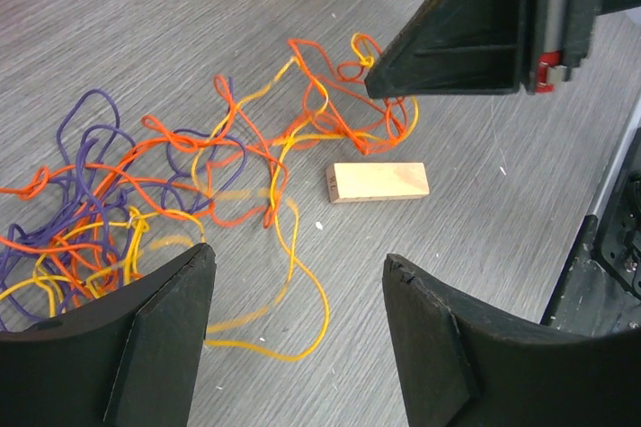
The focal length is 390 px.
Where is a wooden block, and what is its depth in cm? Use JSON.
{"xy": [377, 182], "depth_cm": 26.8}
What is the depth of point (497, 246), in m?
0.314
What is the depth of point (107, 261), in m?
0.205
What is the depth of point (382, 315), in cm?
26.1
